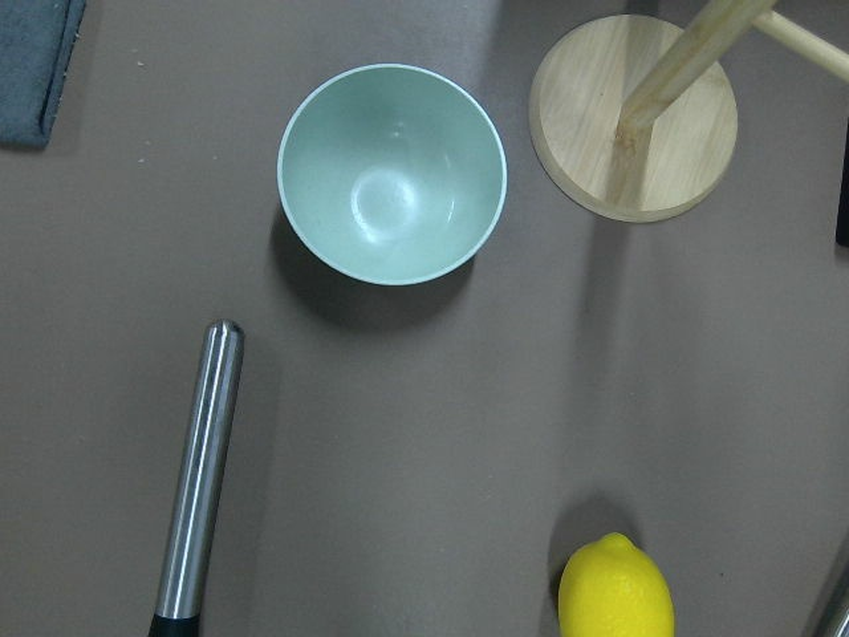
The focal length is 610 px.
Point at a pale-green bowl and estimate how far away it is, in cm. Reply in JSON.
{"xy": [393, 165], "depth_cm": 40.3}
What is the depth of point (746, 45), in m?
0.452
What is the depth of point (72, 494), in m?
0.371
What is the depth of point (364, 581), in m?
0.378
